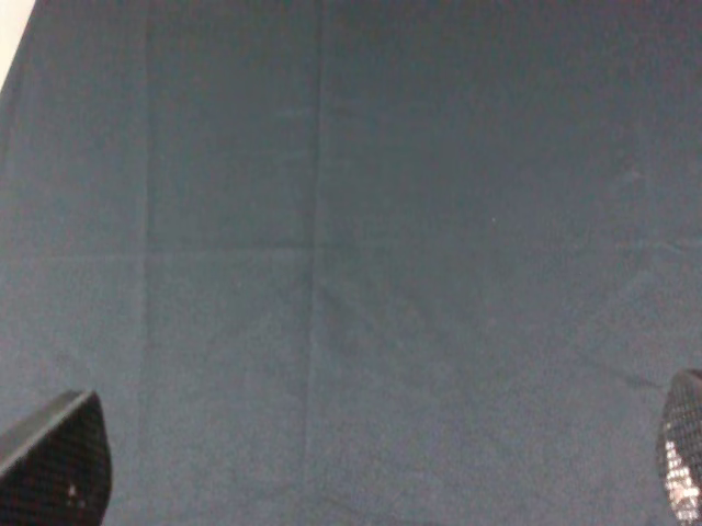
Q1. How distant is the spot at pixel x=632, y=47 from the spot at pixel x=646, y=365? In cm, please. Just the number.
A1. 24.5

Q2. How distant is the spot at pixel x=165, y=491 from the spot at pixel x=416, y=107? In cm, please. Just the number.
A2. 28.7

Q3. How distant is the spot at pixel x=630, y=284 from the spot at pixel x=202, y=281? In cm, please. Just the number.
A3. 24.9

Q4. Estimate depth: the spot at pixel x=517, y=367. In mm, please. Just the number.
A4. 365

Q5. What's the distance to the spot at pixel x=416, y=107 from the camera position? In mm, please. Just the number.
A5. 457

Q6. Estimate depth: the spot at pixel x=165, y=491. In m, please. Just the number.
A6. 0.335

